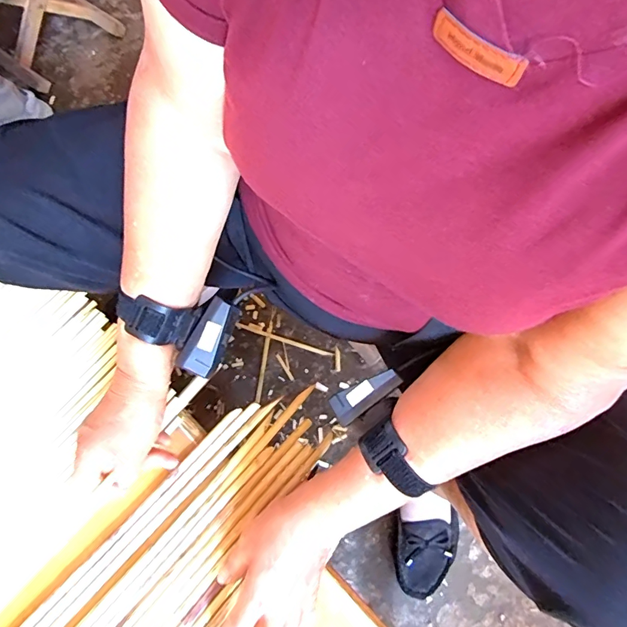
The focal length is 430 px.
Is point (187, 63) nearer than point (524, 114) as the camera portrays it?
No

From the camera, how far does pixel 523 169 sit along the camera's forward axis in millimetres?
181

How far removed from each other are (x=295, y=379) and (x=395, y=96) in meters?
0.598

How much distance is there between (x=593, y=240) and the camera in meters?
0.176

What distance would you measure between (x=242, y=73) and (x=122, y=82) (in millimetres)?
940

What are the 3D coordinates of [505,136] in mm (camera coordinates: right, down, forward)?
(82, -75, 179)

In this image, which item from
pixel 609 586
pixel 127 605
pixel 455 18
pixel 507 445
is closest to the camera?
pixel 455 18

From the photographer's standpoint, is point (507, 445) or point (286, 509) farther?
point (286, 509)

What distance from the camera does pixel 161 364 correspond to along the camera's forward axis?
379mm

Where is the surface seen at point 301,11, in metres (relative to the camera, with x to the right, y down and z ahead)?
(-0.005, -0.131, 0.183)

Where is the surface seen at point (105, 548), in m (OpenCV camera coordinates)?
(-0.201, 0.227, 0.430)

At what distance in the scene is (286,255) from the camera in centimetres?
37.8

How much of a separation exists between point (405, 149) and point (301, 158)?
0.199 feet

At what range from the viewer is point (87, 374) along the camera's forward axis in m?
0.494

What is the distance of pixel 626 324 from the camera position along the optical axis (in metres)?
0.219

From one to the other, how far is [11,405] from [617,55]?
588mm

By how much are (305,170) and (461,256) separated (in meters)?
0.099

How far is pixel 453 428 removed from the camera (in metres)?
0.318

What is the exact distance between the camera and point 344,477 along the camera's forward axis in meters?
0.358

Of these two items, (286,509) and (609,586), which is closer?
(609,586)

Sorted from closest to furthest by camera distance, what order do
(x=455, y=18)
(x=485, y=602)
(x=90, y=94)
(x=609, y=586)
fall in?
(x=455, y=18)
(x=609, y=586)
(x=485, y=602)
(x=90, y=94)

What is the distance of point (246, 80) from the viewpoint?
0.221 meters

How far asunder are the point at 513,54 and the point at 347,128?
0.274 feet
